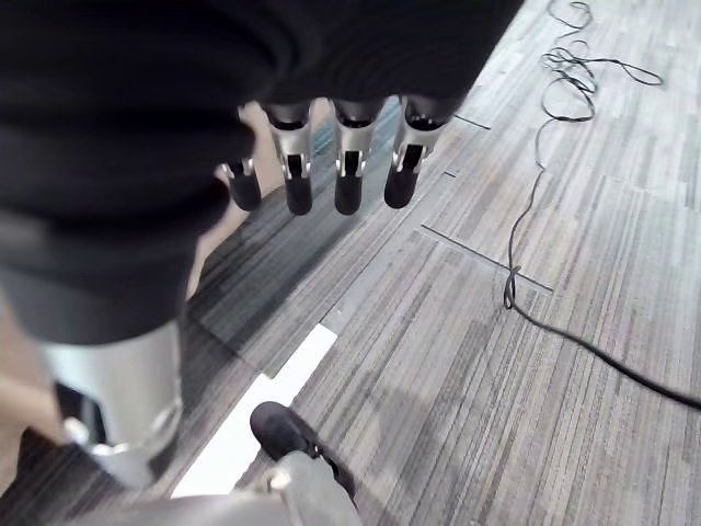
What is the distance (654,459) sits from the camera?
545 millimetres

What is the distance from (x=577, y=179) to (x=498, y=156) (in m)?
0.201

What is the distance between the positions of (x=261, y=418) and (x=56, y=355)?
52.9 cm

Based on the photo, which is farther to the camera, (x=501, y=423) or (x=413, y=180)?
(x=501, y=423)

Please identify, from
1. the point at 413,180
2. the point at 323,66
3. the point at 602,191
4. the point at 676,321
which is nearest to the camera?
the point at 323,66

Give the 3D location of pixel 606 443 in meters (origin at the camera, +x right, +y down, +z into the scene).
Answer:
(0.428, 0.261, 0.557)

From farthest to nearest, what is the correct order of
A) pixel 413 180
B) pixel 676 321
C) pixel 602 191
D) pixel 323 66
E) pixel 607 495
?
pixel 602 191 > pixel 676 321 > pixel 607 495 > pixel 413 180 > pixel 323 66

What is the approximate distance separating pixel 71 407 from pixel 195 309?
2.058ft

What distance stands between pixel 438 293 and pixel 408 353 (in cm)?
14.7

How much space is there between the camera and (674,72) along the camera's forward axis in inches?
45.80

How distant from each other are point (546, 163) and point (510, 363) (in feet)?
1.916

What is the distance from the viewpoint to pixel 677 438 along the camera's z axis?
562mm

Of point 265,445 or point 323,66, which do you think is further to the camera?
point 265,445

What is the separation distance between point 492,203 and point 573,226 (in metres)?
0.186

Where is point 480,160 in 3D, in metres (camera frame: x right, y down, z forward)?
(0.360, -0.320, 0.900)

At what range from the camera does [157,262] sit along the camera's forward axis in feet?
0.198

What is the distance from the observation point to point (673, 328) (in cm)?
67.0

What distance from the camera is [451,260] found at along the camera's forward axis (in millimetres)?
734

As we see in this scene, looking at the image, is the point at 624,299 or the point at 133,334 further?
the point at 624,299

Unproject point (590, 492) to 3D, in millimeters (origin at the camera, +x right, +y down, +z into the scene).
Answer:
(378, 320, 521)

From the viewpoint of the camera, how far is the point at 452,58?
72 mm

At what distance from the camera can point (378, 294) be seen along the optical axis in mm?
684

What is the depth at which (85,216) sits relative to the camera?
5.1 cm
